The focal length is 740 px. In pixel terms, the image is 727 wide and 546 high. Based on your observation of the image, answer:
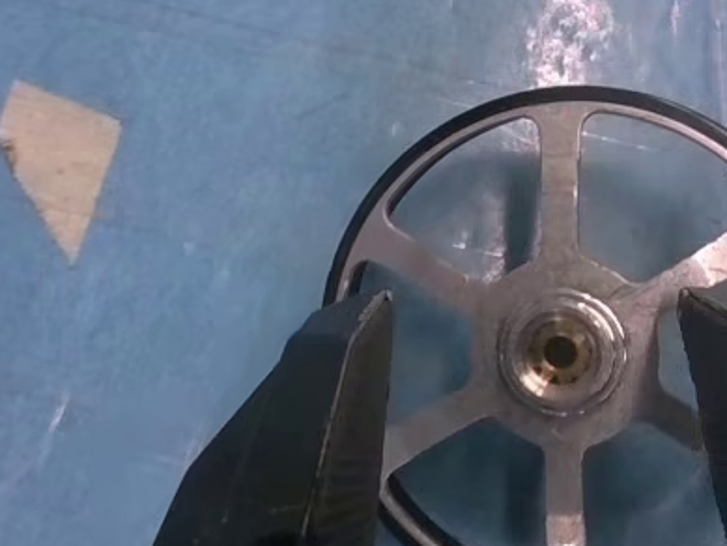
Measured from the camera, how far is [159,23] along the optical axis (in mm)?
162

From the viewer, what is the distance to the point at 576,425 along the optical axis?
0.101 m

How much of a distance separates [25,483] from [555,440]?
108mm

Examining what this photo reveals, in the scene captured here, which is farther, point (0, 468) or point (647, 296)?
point (0, 468)

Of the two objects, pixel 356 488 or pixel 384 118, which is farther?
pixel 384 118

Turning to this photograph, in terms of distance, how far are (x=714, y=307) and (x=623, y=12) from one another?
0.288 ft

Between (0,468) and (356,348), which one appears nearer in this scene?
(356,348)

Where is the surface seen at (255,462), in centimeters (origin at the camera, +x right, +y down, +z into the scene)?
(-1.0, 1.8, 7.2)

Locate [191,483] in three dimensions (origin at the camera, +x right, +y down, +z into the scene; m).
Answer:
(-0.016, 0.020, 0.072)

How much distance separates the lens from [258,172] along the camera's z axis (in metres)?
0.156

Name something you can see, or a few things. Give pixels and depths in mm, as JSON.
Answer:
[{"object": "rotor", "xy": [582, 348], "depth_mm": 100}, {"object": "pale scrap", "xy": [58, 158], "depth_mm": 158}]

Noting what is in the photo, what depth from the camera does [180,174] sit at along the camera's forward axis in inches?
6.21

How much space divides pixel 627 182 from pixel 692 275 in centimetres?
3.7

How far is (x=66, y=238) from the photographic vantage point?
0.518ft

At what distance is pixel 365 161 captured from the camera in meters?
0.153

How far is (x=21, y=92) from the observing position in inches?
6.38

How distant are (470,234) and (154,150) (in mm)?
69

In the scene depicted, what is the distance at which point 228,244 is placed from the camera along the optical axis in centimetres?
15.5
